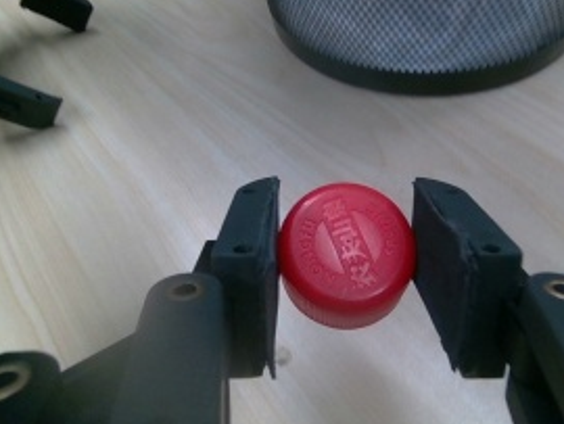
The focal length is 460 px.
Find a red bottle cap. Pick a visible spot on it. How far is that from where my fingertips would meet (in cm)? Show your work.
Where the fingertips would meet: pixel (342, 214), depth: about 11.2 cm
Red bottle cap: pixel (347, 253), depth: about 9.1 cm
Forward = object depth - fingertip depth = 9.1 - 11.2 = -2.1 cm
Right of the fingertips: about -0.1 cm
Down from the fingertips: about 0.7 cm
Total distance = sqrt(forward^2 + right^2 + down^2) = sqrt((-2.1)^2 + (-0.1)^2 + 0.7^2) = 2.2 cm
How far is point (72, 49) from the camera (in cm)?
30.5
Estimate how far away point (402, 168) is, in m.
0.206
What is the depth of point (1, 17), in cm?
34.3
